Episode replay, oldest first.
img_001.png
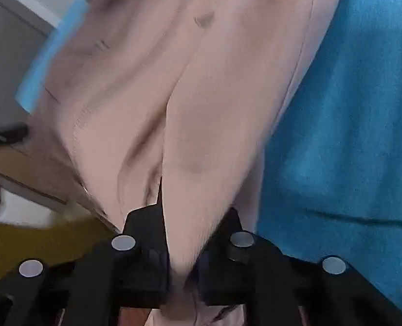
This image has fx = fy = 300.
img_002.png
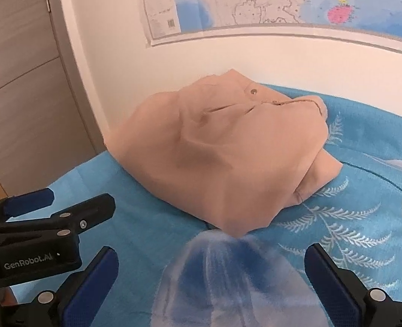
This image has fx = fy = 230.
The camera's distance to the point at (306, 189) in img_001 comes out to 13 cm.
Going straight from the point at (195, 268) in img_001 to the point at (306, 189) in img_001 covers 7 cm.
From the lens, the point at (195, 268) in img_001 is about 8 cm away.
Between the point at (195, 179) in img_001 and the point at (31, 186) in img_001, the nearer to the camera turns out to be the point at (195, 179) in img_001.
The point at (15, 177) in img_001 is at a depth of 146 cm.
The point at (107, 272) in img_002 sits 9 cm from the camera.
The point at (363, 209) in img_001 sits 11 cm from the camera.
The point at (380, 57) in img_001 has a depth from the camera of 11 cm.
